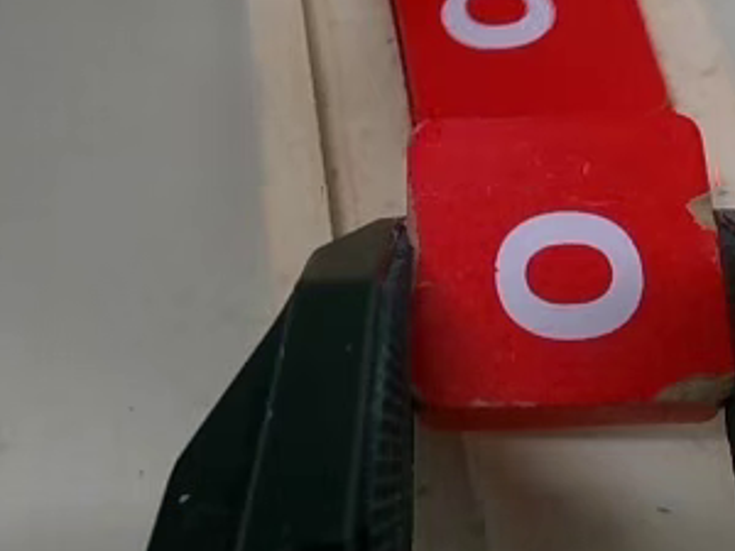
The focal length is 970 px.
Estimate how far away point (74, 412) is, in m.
0.102
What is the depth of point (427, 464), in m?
0.100
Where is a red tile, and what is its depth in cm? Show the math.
Location: (569, 292)
Opposite edges: (563, 119), (574, 422)
Apparent size = √((574 - 563)² + (422 - 119)²) = 303 px
Real size ≈ 3.0 cm
Distance from the camera = focal length · real size / apparent size = 970 · 3.0 / 303 = 9.6 cm
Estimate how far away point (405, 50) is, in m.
0.117
